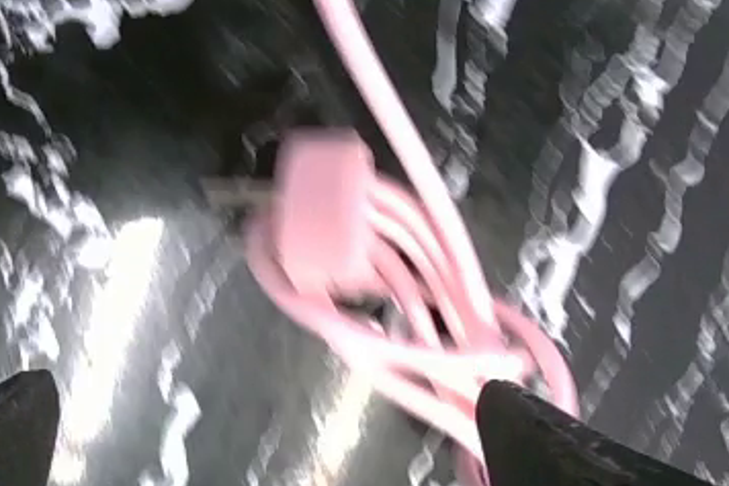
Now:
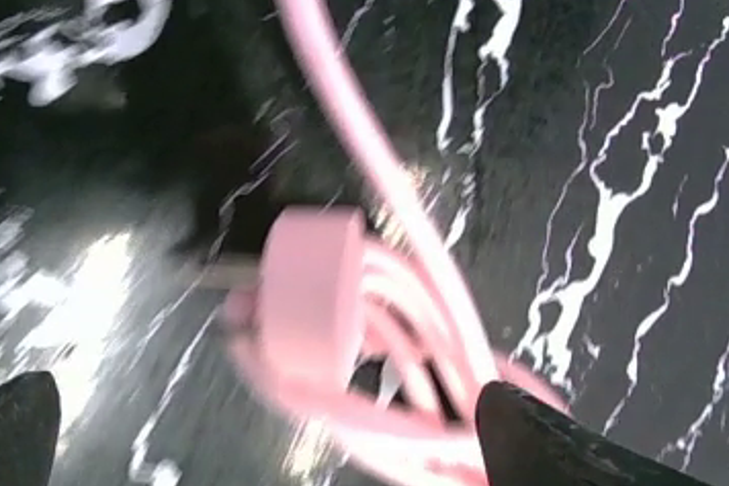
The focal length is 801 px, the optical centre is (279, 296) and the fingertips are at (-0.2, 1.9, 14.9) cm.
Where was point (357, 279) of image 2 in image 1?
[365, 204]
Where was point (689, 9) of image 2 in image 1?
out of view
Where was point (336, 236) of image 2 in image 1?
[344, 158]
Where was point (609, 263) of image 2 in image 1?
[601, 227]
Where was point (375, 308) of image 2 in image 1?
[382, 243]
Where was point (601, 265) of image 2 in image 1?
[593, 227]
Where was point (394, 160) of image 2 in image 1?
[401, 108]
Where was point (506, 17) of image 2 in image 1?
out of view
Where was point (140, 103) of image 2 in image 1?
[178, 53]
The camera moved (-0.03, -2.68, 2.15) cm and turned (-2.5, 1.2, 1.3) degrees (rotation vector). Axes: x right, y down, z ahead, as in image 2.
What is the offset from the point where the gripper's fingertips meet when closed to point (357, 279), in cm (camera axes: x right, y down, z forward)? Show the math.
Match in image 1: (365, 204)
Lens distortion: small
With the camera's turn undone = (365, 204) rotated by (2.5, -1.2, -1.3) degrees = (346, 167)
Shift in y = 167 - 279 = -112 px
Pixels from centre = 167 - 296 = -129 px
Depth = (focal length × move down - pixels from centre × move ahead) / shift = (801 × (-2.68) - (-129) × 2.15) / (-112) = (-2146.68 - (-277.35)) / (-112) = -1869.33 / (-112) = 16.7 cm
Right of the camera = (x - centre x) × depth / focal length = (357 - 279) × 16.7 / 801 = 1.6 cm
Down from the camera = (y - centre y) × depth / focal length = (279 - 296) × 16.7 / 801 = -0.4 cm
Offset = (right, down, depth) - fingertips = (1.6, -0.4, 16.7) - (-0.2, 1.9, 14.9) = (1.8, -2.3, 1.8) cm
Would closing now pinch that exact spot? no
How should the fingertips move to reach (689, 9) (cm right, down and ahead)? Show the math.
Match in image 1: out of view, so can't triangulate
Depth by eye ≈ 21.3 cm
Right of the camera = (x - centre x) × depth / focal length = (689 - 279) × 21.3 / 801 = 10.9 cm
Down from the camera = (y - centre y) × depth / focal length = (9 - 296) × 21.3 / 801 = -7.6 cm
Offset = (right, down, depth) - fingertips = (10.9, -7.6, 21.3) - (-0.2, 1.9, 14.9) = (11.1, -9.5, 6.4) cm
Would closing now pinch that exact spot? no
